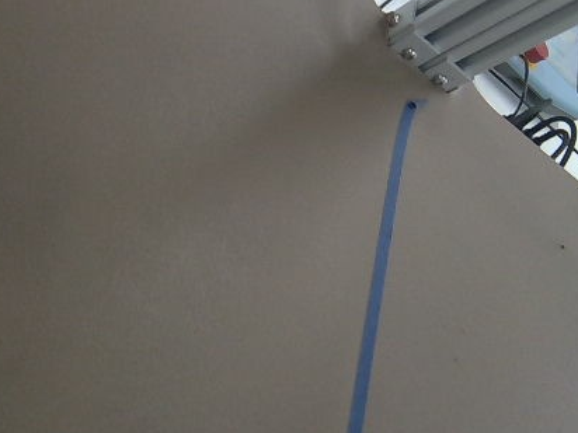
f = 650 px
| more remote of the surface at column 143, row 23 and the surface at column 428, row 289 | The surface at column 428, row 289 |
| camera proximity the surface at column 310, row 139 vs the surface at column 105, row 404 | The surface at column 105, row 404 |
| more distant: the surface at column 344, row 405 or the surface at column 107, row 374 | The surface at column 344, row 405 |
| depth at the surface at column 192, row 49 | 341 mm |
